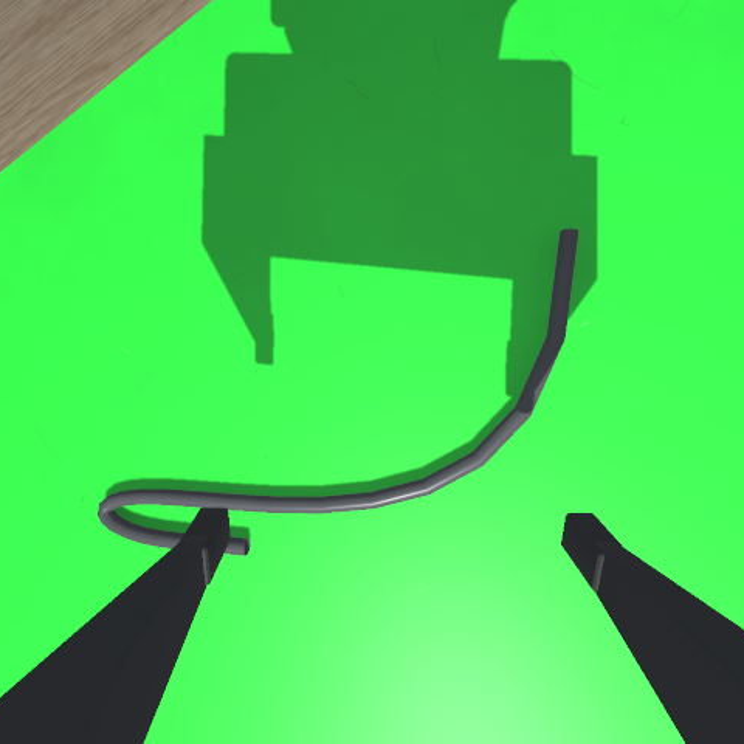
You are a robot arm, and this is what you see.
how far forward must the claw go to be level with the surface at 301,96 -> 10.4 centimetres
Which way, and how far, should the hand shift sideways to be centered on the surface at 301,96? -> Left 3.4 centimetres
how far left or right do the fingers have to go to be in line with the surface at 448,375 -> Right 2.4 centimetres
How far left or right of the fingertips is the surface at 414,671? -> Right 1.1 centimetres
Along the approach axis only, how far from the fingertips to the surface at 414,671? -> 2.6 centimetres
